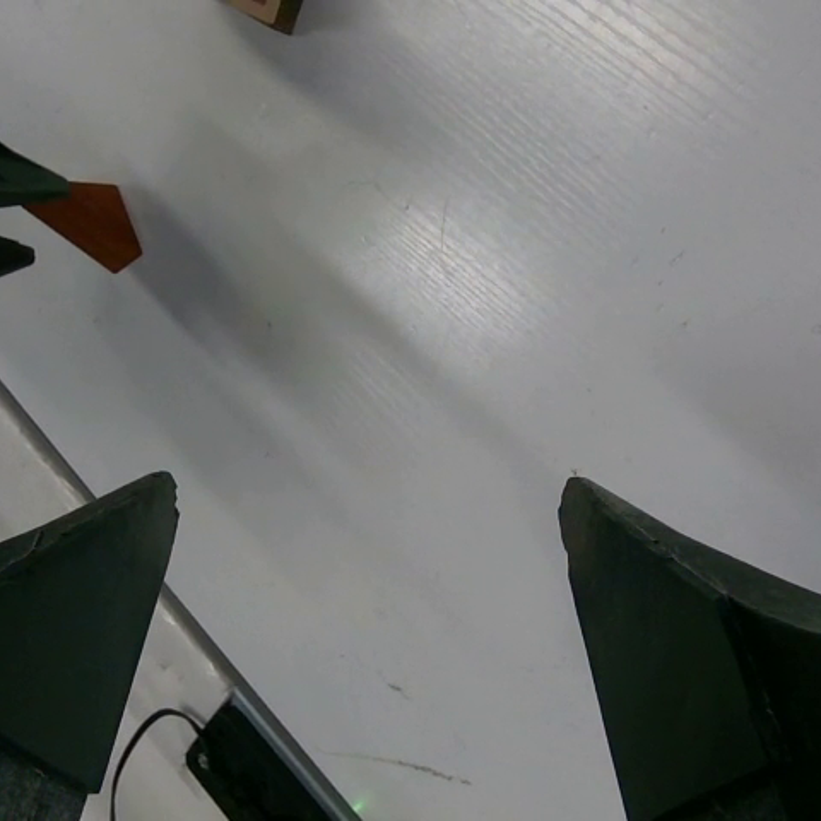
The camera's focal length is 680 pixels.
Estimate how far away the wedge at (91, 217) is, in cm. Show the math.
Real span ≈ 4.0 cm
Opposite edges: (73, 243), (115, 185)
Span in the image = sqrt((115 - 73)^2 + (243 - 185)^2) = 72 px
Distance from the camera = focal length * real span / span in the image = 680 * 4.0 / 72 = 37.8 cm
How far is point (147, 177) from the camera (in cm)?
35.8
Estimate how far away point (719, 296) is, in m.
0.23
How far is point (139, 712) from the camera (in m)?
0.47
